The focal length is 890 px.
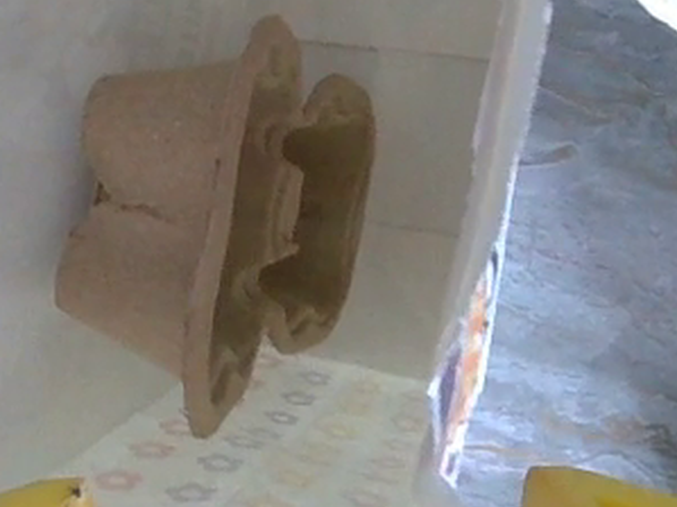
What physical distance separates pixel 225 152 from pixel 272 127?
1.20 inches

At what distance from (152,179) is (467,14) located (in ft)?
0.70

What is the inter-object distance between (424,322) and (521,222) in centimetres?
6.1

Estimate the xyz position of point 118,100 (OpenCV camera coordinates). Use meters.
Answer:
(-0.054, -0.038, 0.214)

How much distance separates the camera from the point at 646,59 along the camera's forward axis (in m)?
0.36

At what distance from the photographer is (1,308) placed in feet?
0.68

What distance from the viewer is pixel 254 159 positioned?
208mm

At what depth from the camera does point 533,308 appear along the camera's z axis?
388mm

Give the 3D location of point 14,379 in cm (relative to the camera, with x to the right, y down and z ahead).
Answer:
(-8.1, 3.1, 22.1)

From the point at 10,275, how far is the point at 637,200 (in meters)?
0.26

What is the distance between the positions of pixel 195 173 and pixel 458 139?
0.21 m

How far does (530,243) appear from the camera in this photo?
384mm

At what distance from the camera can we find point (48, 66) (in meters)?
0.21

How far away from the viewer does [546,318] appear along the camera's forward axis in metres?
0.39

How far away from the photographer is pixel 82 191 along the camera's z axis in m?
0.23

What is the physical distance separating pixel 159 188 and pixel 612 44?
0.23 metres

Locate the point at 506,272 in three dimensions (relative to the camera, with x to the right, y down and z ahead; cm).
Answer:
(7.2, 0.8, 38.8)

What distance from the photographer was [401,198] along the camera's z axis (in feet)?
1.29
